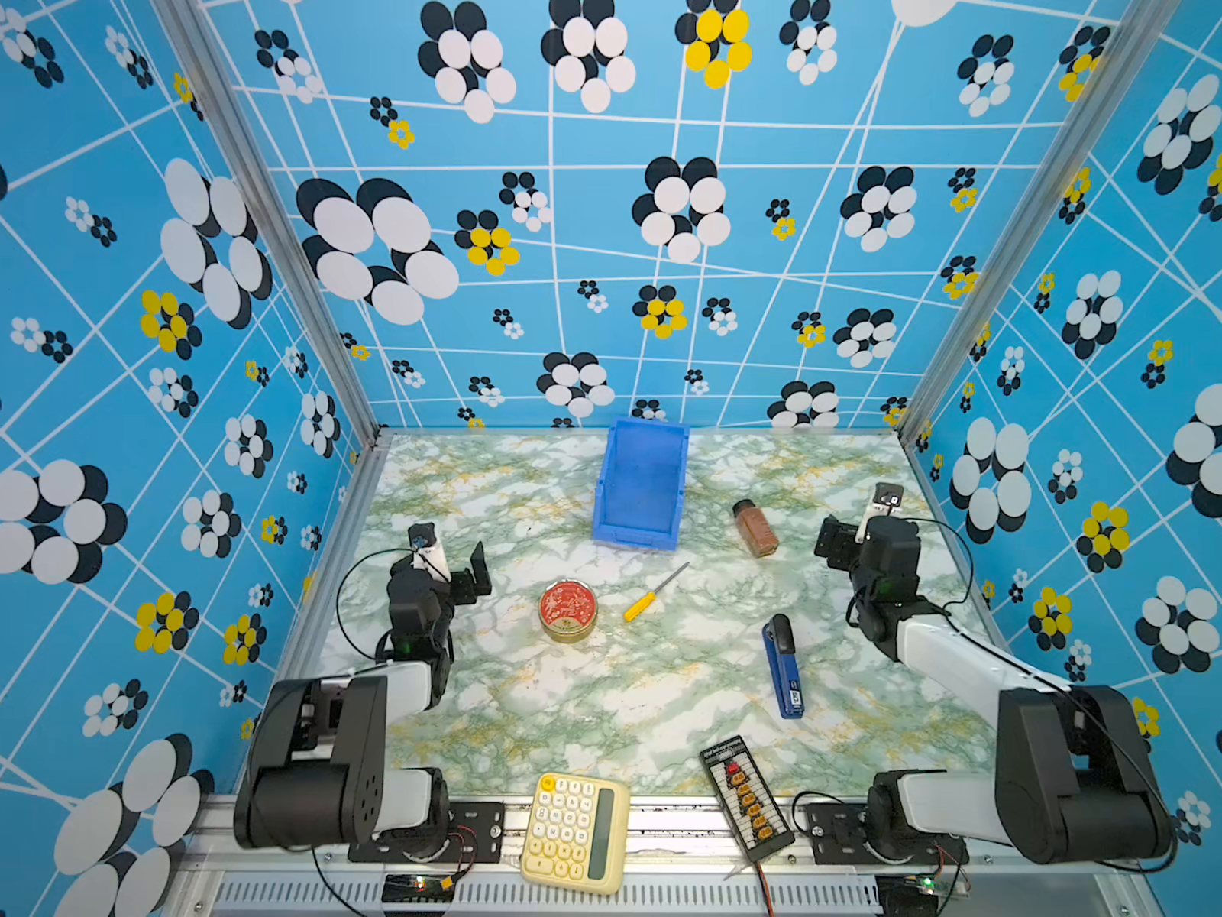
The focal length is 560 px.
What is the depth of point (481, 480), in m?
1.139
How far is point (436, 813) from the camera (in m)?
0.670
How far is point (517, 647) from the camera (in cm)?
92.4
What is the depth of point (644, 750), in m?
0.822
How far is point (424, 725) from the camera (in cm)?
84.3
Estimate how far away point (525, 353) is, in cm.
110.1
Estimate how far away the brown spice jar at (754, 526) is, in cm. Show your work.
Edge pixels: (738, 499), (771, 553)
Actual size ≈ 12.0 cm
Apparent size = sqrt((771 - 738)^2 + (553 - 499)^2) = 63 px
Distance from the camera = focal length * actual size / apparent size = 560 * 12.0 / 63 = 106.7 cm
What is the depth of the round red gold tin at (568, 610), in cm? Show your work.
Edge pixels: (544, 586), (592, 634)
Actual size ≈ 11.1 cm
Apparent size = sqrt((592 - 544)^2 + (634 - 586)^2) = 68 px
Distance from the camera = focal length * actual size / apparent size = 560 * 11.1 / 68 = 91.4 cm
